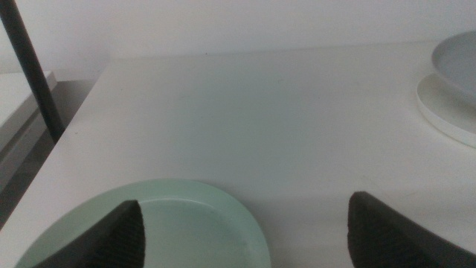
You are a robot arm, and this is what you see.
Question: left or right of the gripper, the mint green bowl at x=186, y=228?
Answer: Left.

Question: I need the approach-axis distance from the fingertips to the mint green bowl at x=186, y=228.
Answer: 5.5 in.

